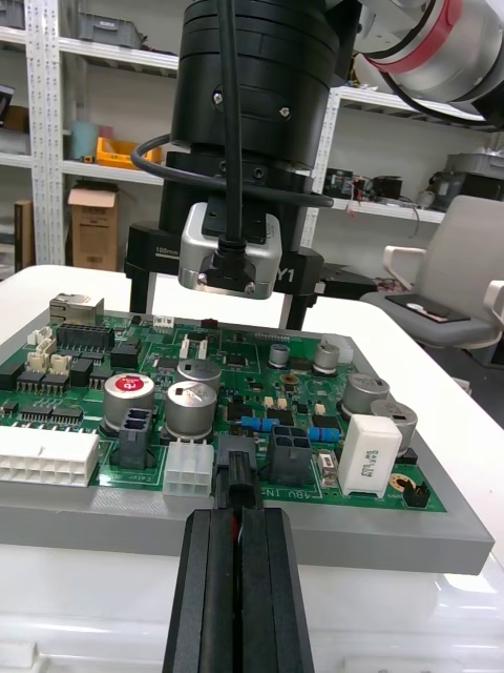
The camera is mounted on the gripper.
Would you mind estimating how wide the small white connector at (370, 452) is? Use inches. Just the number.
0.6
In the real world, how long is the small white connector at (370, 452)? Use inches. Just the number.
1.0
